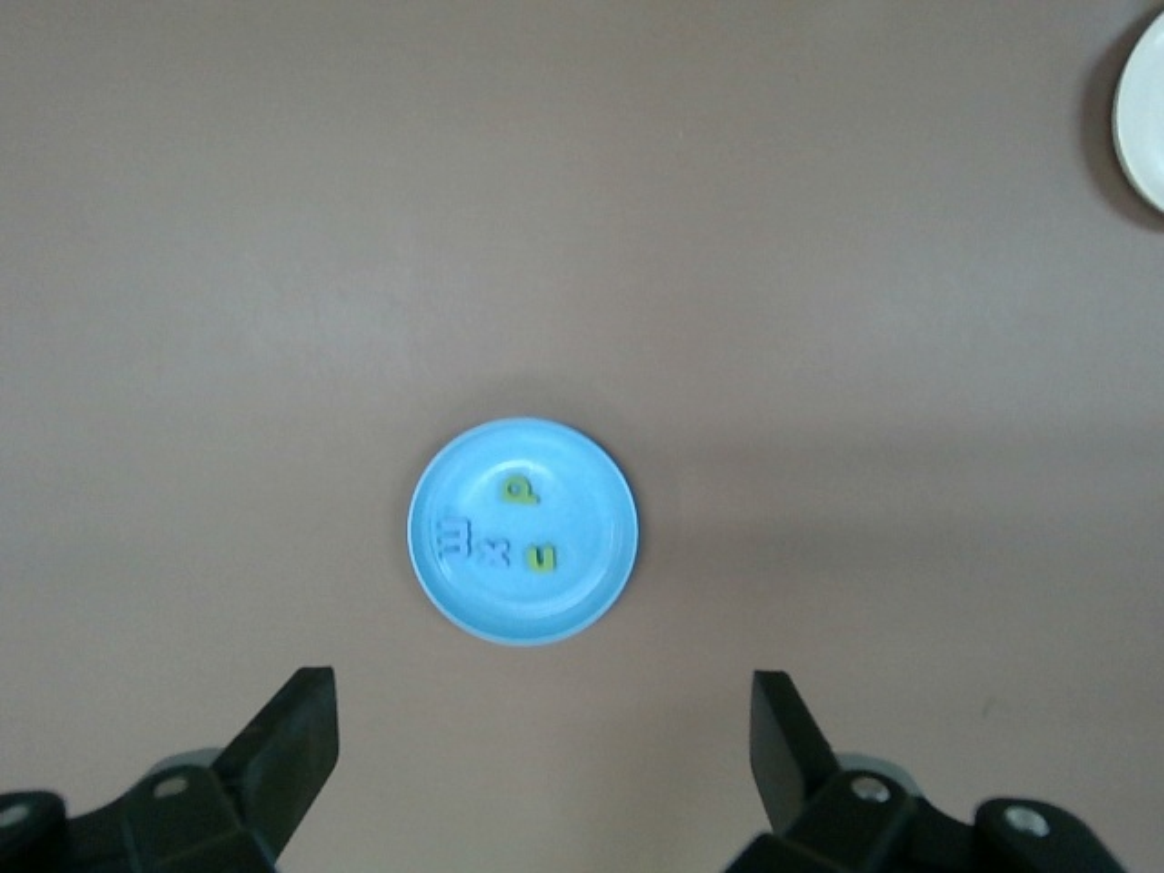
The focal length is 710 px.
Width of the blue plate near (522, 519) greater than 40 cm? No.
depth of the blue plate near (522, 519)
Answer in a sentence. Its depth is about 63.2 cm.
